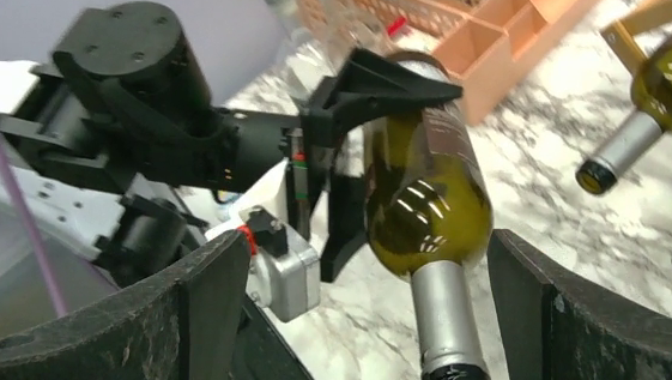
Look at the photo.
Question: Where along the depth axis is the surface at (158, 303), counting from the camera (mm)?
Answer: 96mm

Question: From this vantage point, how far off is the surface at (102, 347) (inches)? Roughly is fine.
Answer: 3in

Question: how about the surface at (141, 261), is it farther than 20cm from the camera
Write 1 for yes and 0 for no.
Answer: 1

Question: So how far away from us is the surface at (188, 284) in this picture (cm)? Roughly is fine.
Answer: 11cm

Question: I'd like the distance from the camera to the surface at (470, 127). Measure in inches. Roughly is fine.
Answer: 25in

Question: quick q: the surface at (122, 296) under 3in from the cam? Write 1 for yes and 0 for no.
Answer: 0

